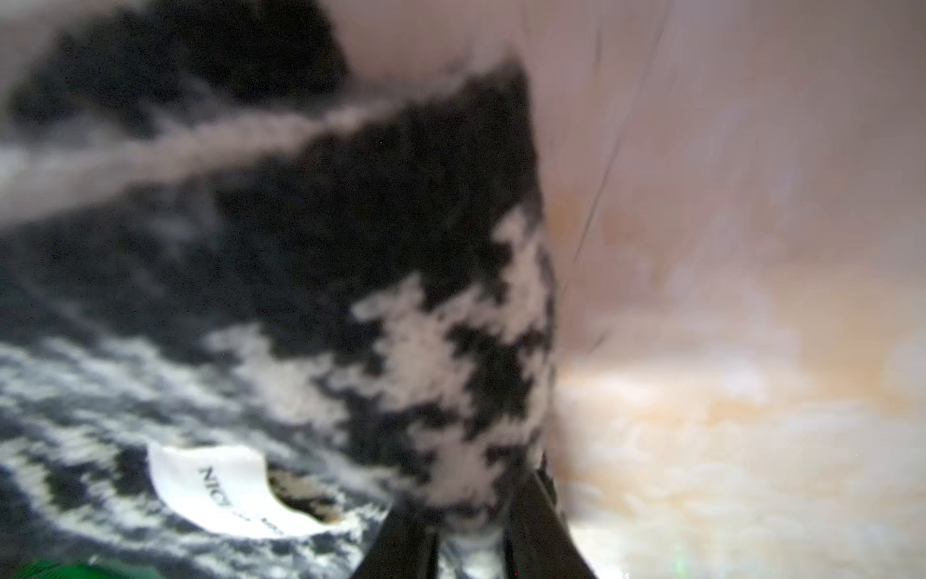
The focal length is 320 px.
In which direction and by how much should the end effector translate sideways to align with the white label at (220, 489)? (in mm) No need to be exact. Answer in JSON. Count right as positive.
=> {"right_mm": -65}
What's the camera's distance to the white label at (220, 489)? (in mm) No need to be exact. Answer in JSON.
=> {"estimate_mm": 87}
